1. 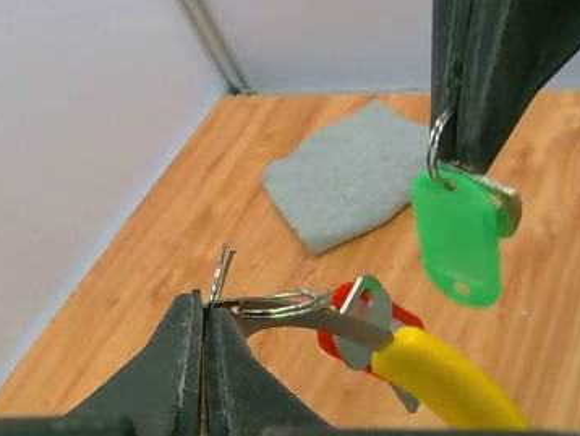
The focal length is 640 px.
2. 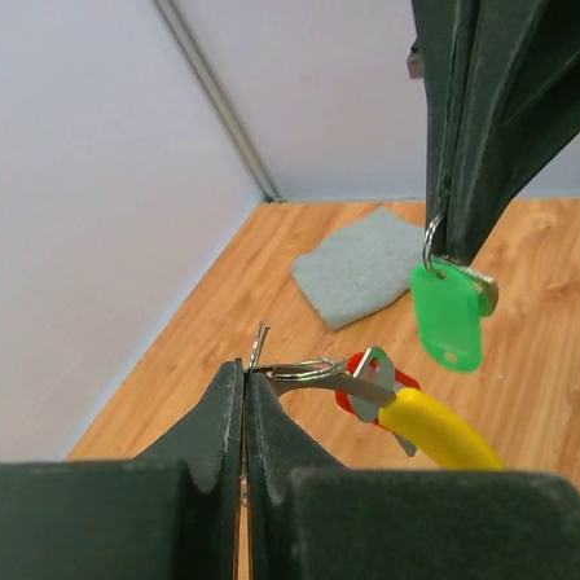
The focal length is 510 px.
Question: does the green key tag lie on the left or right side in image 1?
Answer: right

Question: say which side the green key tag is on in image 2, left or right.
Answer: right

